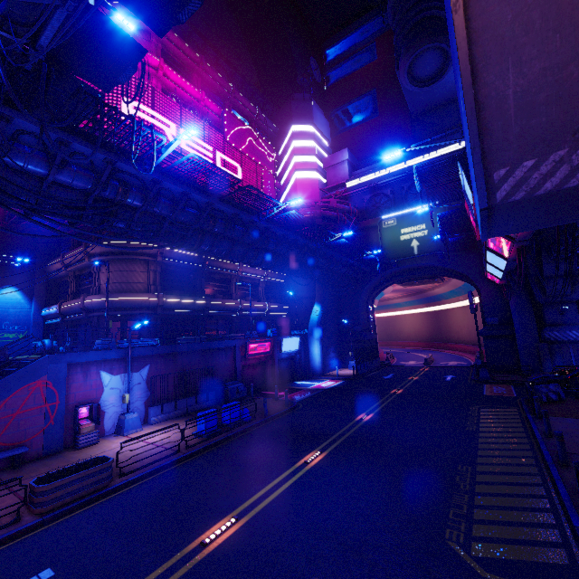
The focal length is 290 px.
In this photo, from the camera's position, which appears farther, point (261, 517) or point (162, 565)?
point (261, 517)

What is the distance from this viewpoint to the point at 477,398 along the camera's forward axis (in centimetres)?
1961

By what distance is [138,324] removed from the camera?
1633 centimetres

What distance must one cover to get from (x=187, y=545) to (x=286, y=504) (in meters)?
2.92

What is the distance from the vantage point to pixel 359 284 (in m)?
37.5

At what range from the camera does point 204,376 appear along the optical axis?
21.8 meters

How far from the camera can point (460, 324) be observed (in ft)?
163

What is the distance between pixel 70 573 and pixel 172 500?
10.0 feet

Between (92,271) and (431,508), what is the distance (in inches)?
1103

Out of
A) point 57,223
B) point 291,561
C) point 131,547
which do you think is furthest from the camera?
point 57,223

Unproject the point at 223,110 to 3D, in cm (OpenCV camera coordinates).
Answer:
(-782, -2100, 3403)

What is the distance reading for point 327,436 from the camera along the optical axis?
47.0 ft

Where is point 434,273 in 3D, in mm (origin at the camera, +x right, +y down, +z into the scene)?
(17570, -1916, 35031)

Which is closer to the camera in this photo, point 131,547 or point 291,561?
point 291,561

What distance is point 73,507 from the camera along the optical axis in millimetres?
9195

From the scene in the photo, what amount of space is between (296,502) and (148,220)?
1359 centimetres

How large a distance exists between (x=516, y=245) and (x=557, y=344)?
58.7ft

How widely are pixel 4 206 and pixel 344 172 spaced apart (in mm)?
39514

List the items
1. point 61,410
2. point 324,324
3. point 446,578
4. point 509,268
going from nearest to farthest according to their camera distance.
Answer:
point 446,578
point 61,410
point 509,268
point 324,324

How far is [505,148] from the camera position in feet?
17.7

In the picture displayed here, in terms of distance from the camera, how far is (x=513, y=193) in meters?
5.81

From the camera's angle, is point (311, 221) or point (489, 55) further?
point (311, 221)

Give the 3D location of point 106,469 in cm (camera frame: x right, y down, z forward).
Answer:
(-650, 637, 1027)
